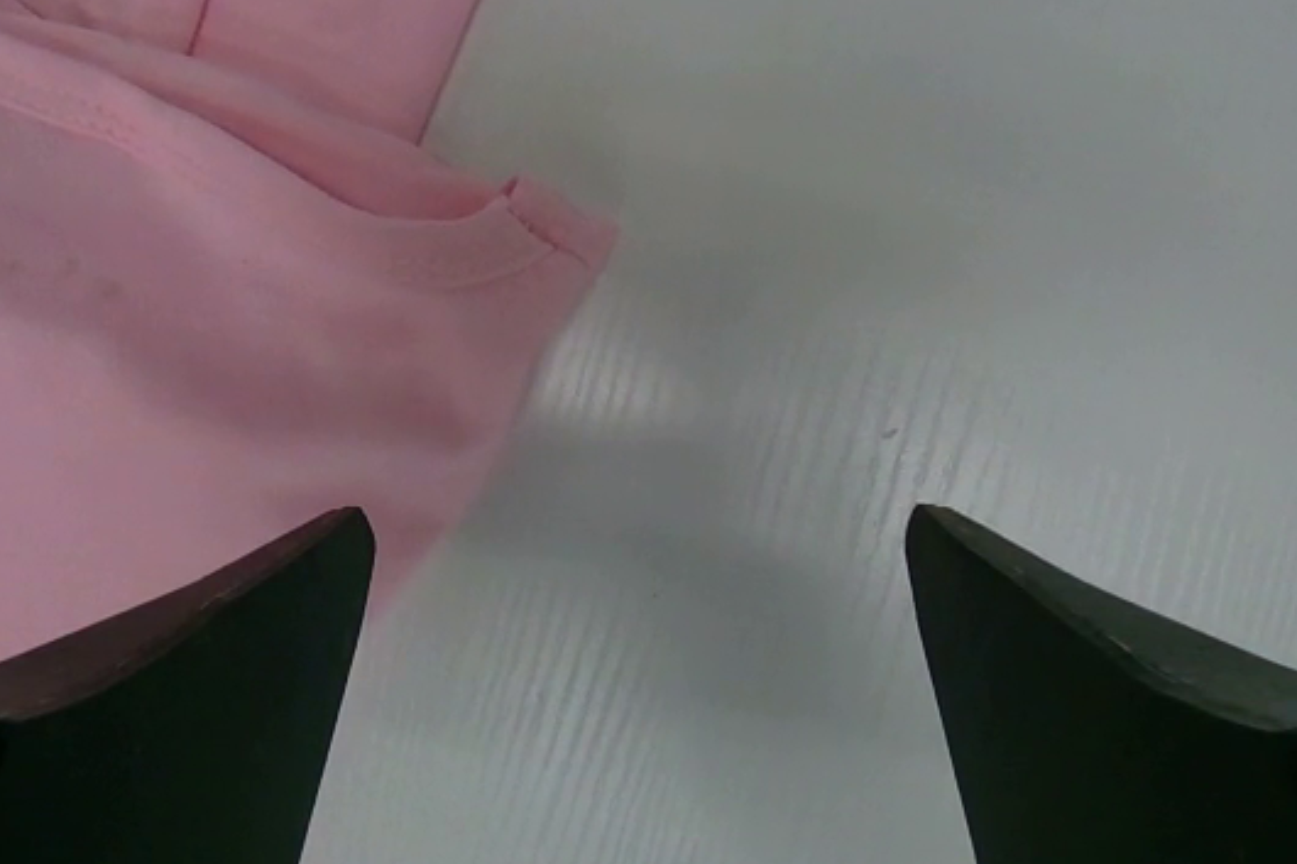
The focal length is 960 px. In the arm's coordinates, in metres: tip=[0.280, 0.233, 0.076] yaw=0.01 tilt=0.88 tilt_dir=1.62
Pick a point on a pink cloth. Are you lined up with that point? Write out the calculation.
Pink cloth: pixel (182, 309)
Where the gripper would land if lowered vertically: (654, 496)
Gap right in the image ≈ -0.090 m
Gap up in the image ≈ 0.039 m
Image right, in the arm's axes = (cos(yaw), sin(yaw)) = (cos(0.01), sin(0.01)) = (1.000, 0.010)
Image up, in the arm's axes = (-sin(yaw), cos(yaw)) = (-0.010, 1.000)
Move = gap right * image right + gap up * image up = -0.090 * (1.000, 0.010) + 0.039 * (-0.010, 1.000) = (-0.090, 0.038) m
New position = tip + move = (0.280, 0.233) + (-0.090, 0.038) = (0.190, 0.271) m
Length of the move = sqrt((-0.090)^2 + 0.038^2) = 0.098 m
Lined up (within 0.02 m)? 0.098 >= 0.02, so no
